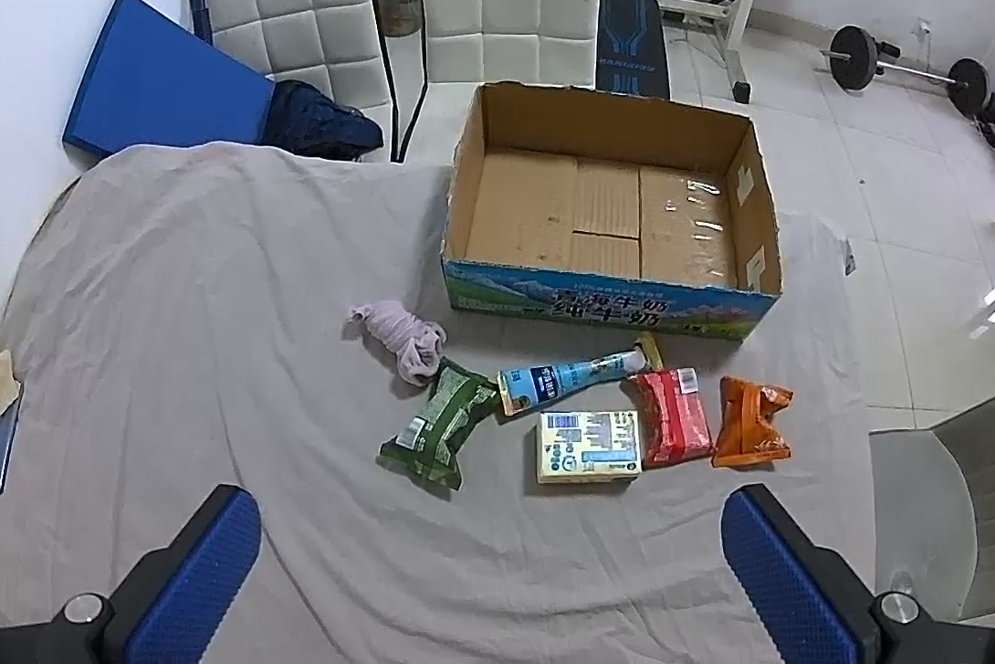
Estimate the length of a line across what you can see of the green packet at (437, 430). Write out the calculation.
True size ≈ 11.0 cm
Endpoints: (416, 475), (467, 370)
Size in pixels = √((467 - 416)² + (475 - 370)²) = 117 px
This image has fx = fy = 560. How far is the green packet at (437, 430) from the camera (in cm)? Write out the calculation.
Depth = focal length · true size / size in pixels = 560 · 11.0 / 117 = 52.6 cm
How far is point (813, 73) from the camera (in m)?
1.84
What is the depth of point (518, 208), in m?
0.63
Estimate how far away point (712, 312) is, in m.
0.52
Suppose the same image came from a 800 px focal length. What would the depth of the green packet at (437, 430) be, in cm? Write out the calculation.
Depth = focal length · true size / size in pixels = 800 · 11.0 / 117 = 75.2 cm
